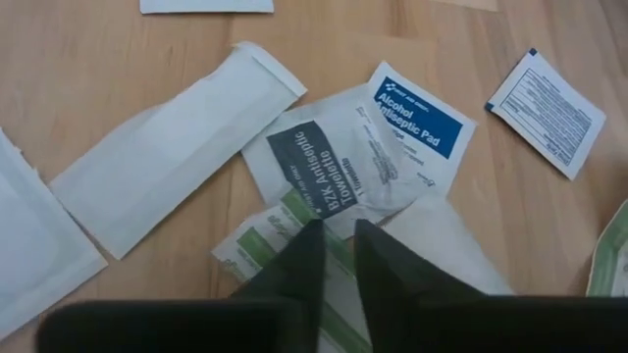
1. What's the offset between my fingertips and the plain white packet near <123, 186>, per axis of my own frame in cm? Just the number. Positive means right and up and forward.
[-6.9, 1.9, -0.5]
2. Does reaching the greenish strip near <251, 240> mean moving the hand left or right?
left
3. At what distance from the camera does the greenish strip near <251, 240> appear in cm? Just the number.
10.2
